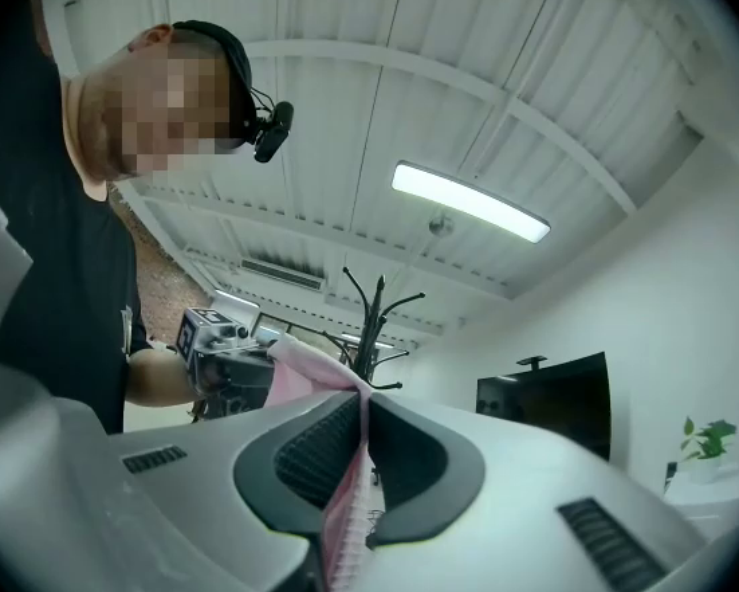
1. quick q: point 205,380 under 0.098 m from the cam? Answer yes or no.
no
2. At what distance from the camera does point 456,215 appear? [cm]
169.9 cm
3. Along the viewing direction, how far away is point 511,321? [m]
2.157 m
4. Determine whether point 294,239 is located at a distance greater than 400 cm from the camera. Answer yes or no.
no
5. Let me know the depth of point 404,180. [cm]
112.8 cm
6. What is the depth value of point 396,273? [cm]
268.1 cm
